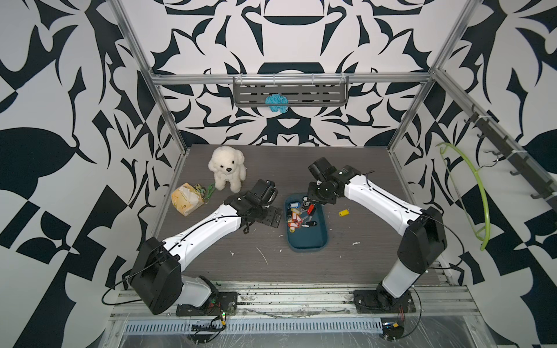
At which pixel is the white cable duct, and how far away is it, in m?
(344, 324), 0.721 m
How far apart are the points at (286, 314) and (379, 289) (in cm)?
31.1
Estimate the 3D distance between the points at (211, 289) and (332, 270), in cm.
44.3
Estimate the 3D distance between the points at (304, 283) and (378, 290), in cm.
25.1
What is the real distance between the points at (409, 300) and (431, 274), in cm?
16.0
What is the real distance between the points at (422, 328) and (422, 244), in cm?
47.7
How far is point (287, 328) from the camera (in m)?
0.713
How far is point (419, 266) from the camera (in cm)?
47.3
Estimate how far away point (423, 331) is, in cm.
70.8
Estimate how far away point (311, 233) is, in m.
0.902
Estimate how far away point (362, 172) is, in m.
0.609
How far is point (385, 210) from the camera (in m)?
0.511
